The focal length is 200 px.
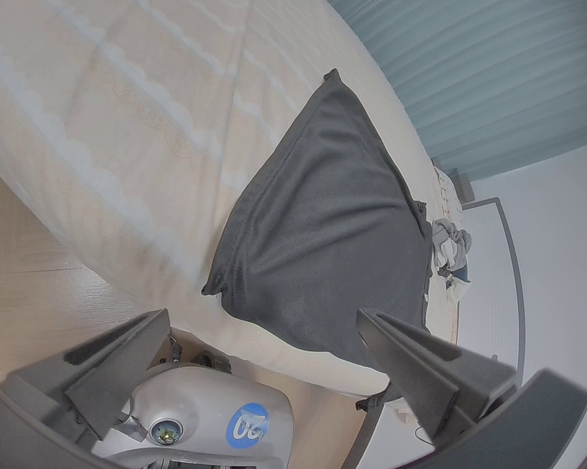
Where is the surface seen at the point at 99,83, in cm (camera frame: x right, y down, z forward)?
(-13.3, -10.4, 7.9)

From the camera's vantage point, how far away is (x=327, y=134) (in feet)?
0.860

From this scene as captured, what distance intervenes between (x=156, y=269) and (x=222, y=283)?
0.046 meters

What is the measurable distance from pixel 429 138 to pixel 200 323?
2004mm

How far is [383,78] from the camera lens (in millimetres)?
823

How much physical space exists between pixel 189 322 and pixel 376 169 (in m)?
0.379

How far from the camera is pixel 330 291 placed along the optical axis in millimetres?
215

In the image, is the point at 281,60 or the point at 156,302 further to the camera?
the point at 281,60

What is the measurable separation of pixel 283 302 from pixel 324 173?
15.5 cm

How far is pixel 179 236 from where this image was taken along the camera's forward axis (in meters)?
0.122

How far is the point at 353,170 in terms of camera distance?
0.294 m

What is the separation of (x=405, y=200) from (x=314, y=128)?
36.8cm

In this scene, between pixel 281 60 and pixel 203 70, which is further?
pixel 281 60

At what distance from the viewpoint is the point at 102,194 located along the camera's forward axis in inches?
3.54

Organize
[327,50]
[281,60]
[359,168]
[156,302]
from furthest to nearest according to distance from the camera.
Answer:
[327,50] → [359,168] → [281,60] → [156,302]

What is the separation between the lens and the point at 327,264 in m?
0.218

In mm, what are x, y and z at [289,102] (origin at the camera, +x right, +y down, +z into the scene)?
(-1, -164, 225)

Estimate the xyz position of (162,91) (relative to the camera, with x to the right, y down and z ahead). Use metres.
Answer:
(-0.099, -0.110, 0.114)

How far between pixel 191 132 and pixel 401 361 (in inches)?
7.14

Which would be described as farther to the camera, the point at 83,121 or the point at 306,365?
the point at 306,365

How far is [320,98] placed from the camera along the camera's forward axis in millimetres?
270

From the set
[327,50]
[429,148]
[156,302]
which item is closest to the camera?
[156,302]

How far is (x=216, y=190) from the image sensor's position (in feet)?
0.463
